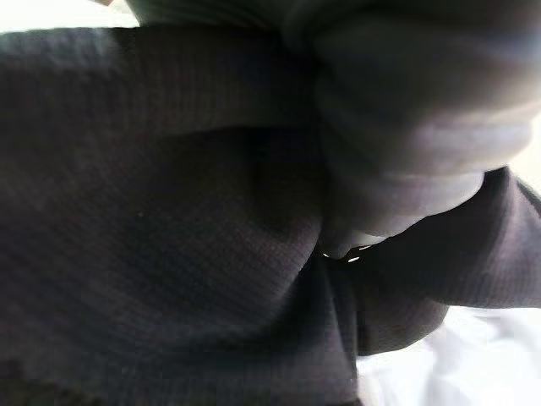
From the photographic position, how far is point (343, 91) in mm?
60

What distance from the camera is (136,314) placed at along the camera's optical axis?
0.225 ft

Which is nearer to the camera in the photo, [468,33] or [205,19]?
[468,33]

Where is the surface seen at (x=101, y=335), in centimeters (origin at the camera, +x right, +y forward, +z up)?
(-4.2, 6.4, -2.9)

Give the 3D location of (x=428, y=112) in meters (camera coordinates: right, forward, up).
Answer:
(0.031, 0.053, 0.021)

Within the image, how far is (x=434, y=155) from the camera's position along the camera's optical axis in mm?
61

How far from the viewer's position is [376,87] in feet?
0.18

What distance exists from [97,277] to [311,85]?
74 mm

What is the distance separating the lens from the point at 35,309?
0.185 ft

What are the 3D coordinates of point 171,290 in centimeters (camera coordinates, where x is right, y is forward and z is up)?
(-2.9, 7.3, -2.0)

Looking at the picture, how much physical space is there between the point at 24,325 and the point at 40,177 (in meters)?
0.03

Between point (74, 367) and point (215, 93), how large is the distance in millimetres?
74

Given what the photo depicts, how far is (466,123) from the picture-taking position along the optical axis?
5.6 cm

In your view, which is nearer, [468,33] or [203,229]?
[468,33]

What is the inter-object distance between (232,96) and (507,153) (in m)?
0.07

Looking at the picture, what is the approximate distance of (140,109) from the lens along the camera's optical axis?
0.07m

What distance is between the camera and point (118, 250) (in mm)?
69

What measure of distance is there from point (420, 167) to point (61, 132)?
0.09 meters

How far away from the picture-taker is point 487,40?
0.142ft

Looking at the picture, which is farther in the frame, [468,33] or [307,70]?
[307,70]
